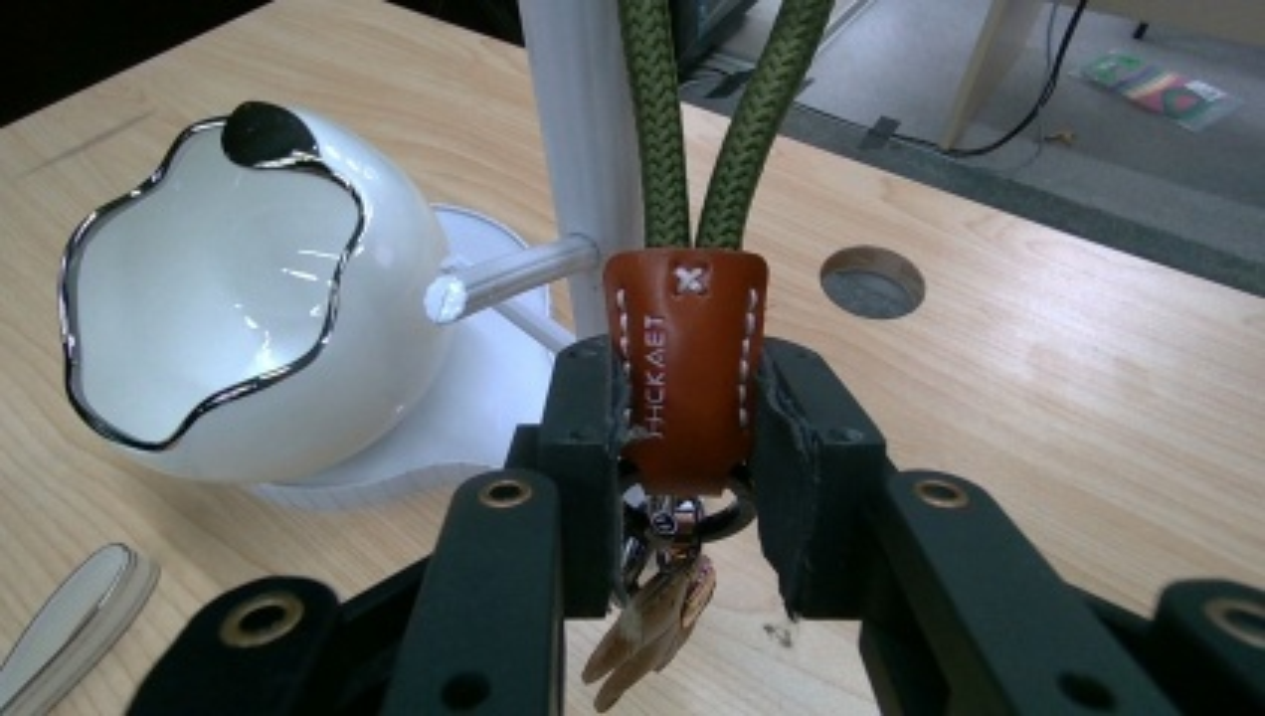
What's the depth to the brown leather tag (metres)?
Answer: 0.087 meters
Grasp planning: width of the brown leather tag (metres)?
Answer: 0.018 meters
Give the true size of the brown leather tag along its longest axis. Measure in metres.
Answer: 0.034 meters
